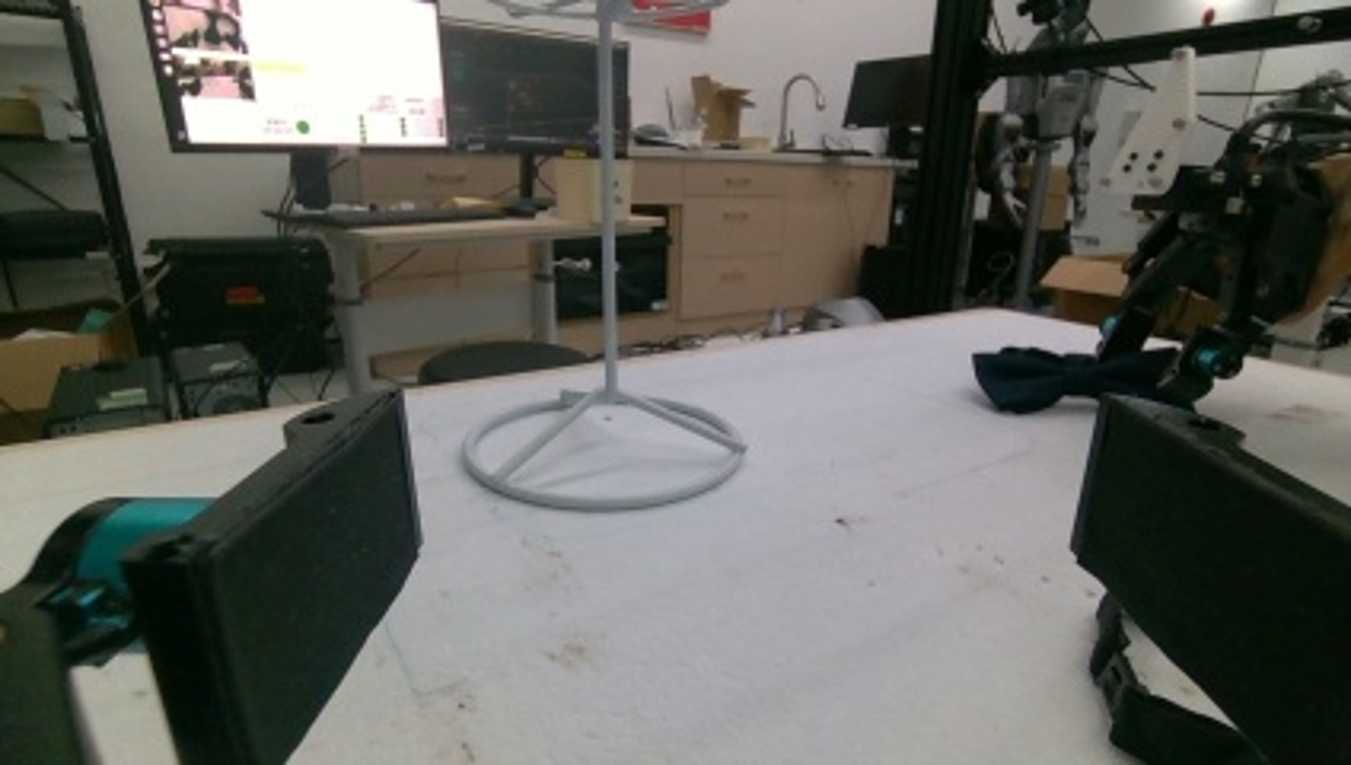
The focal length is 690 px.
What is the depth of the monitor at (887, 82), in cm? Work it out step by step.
True size ≈ 30.7 cm
Edge pixels: (887, 58), (887, 125)
Apparent size = 125 - 58 = 67 px
Distance = focal length × true size / apparent size = 690 × 30.7 / 67 = 316.2 cm
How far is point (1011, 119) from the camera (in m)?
3.22
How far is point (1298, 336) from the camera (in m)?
1.64
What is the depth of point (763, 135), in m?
3.17
